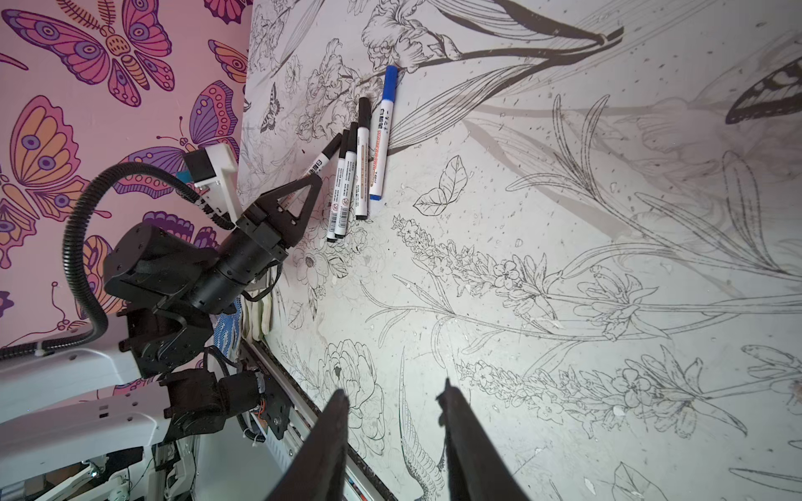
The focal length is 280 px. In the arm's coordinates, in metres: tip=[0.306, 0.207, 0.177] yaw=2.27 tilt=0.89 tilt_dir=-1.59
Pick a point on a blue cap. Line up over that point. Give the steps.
Blue cap: pixel (391, 75)
Where the gripper would land: (536, 325)
Offset right in the image ≈ -0.132 m
Offset up in the image ≈ 0.236 m
Image right, in the arm's axes = (cos(yaw), sin(yaw)) = (cos(2.27), sin(2.27)) = (-0.644, 0.765)
Image up, in the arm's axes = (-sin(yaw), cos(yaw)) = (-0.765, -0.644)
Move = offset right * image right + offset up * image up = -0.132 * (-0.644, 0.765) + 0.236 * (-0.765, -0.644) = (-0.096, -0.253) m
Goal = tip + move = (0.306, 0.207) + (-0.096, -0.253) = (0.210, -0.046) m
Distance to move = sqrt((-0.096)^2 + (-0.253)^2) = 0.271 m
Lined up before moving (within 0.02 m)? 0.271 >= 0.02, so no
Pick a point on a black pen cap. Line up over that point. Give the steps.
Black pen cap: pixel (343, 143)
Where the gripper would land: (536, 325)
Offset right in the image ≈ -0.216 m
Offset up in the image ≈ 0.189 m
Image right, in the arm's axes = (cos(yaw), sin(yaw)) = (cos(2.27), sin(2.27)) = (-0.644, 0.765)
Image up, in the arm's axes = (-sin(yaw), cos(yaw)) = (-0.765, -0.644)
Move = offset right * image right + offset up * image up = -0.216 * (-0.644, 0.765) + 0.189 * (-0.765, -0.644) = (-0.005, -0.287) m
Goal = tip + move = (0.306, 0.207) + (-0.005, -0.287) = (0.301, -0.080) m
Distance to move = sqrt((-0.005)^2 + (-0.287)^2) = 0.287 m
Lined up before moving (within 0.02 m)? 0.287 >= 0.02, so no
